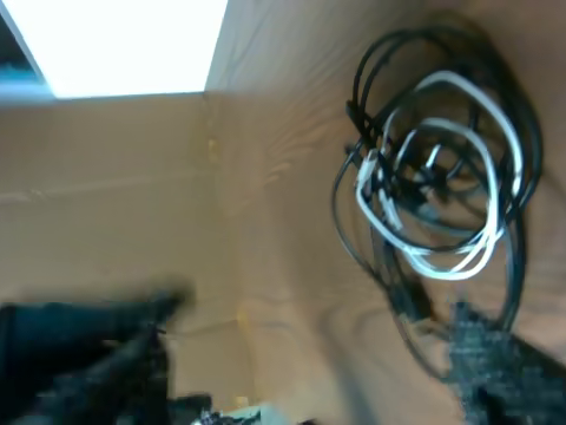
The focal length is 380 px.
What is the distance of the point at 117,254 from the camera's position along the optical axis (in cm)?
90.5

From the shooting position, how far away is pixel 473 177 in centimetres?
23.8

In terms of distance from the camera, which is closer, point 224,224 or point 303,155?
point 303,155

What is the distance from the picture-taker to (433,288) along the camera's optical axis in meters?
0.291

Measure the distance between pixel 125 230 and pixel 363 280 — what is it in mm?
701

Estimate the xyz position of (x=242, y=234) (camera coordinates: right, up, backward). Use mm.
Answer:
(-89, -48, -852)

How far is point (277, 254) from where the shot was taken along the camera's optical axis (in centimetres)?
63.9

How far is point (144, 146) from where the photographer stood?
0.961 meters

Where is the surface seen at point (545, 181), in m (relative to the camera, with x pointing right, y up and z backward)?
(0.138, 0.016, -0.195)

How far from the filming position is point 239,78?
678mm

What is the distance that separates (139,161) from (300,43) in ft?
2.102

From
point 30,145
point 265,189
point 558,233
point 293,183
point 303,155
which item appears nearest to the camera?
point 558,233

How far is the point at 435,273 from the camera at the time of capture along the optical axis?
277mm

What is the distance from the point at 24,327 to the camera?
0.176m

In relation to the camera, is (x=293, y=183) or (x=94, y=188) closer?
(x=293, y=183)

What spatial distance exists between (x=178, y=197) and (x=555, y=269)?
2.864ft

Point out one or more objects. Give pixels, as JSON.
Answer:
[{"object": "white cord", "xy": [454, 275]}, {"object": "black cords", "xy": [517, 131]}]

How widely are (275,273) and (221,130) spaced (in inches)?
15.10
